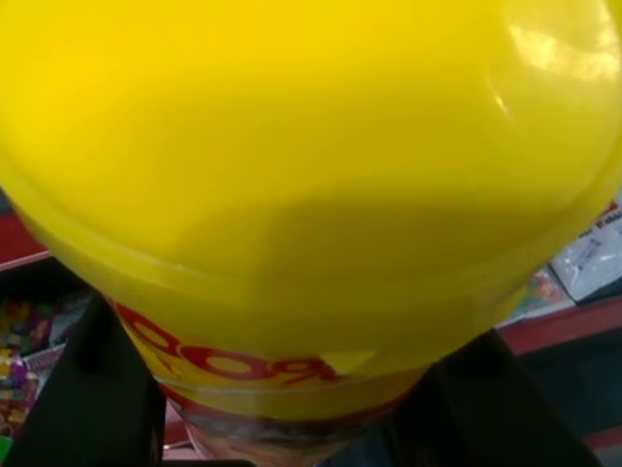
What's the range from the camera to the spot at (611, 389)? It's roughly 1029 millimeters from the lens.
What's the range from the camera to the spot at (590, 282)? It's roughly 721 millimeters from the lens.
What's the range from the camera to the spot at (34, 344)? It's roughly 726 millimeters from the lens.
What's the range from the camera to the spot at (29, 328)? It's roughly 751 millimeters from the lens.
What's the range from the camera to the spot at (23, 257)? It's roughly 345 millimeters from the lens.
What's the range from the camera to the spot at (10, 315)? It's roughly 768 millimeters from the lens.
